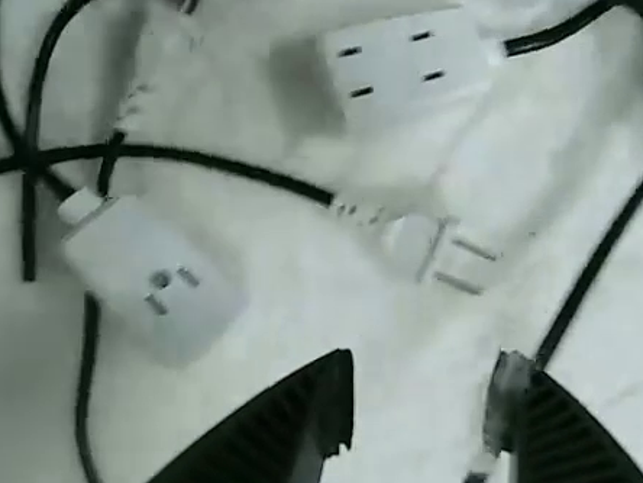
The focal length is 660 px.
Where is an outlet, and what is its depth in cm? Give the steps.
Pixel: (400, 68)
Endpoints: (332, 86), (487, 40)
Apparent size = √((487 - 332)² + (86 - 40)²) = 162 px
True size ≈ 4.9 cm
Depth = focal length · true size / apparent size = 660 · 4.9 / 162 = 20.0 cm
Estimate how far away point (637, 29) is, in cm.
22.1
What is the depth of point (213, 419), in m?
0.211
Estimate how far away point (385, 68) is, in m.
0.192
